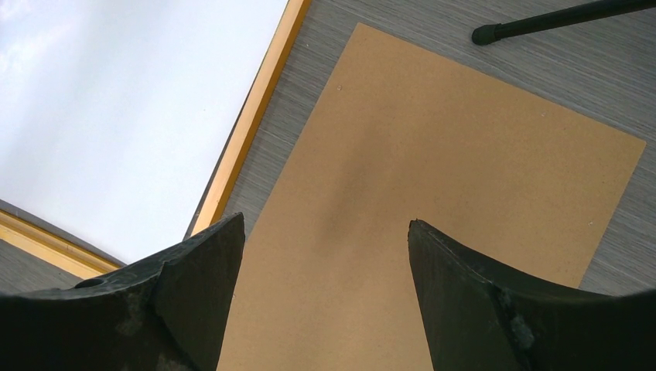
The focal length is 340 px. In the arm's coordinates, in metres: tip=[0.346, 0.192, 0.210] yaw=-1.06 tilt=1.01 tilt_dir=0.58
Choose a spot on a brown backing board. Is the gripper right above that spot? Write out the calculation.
Brown backing board: at (431, 144)
Going straight down, the gripper lands at: (349, 227)
Gap right in the picture ≈ 0.084 m
Gap up in the picture ≈ 0.082 m
Picture right, in the arm's axes = (cos(yaw), sin(yaw)) = (cos(-1.06), sin(-1.06)) = (0.489, -0.872)
Picture up, in the arm's axes = (-sin(yaw), cos(yaw)) = (0.872, 0.489)
Move = gap right × picture right + gap up × picture up = 0.084 × (0.489, -0.872) + 0.082 × (0.872, 0.489) = (0.113, -0.033) m
New position = tip + move = (0.346, 0.192) + (0.113, -0.033) = (0.459, 0.159) m
Length of the move = √(0.113² + (-0.033)²) = 0.118 m
Lined up (within 0.02 m)? 0.118 ≥ 0.02, so no
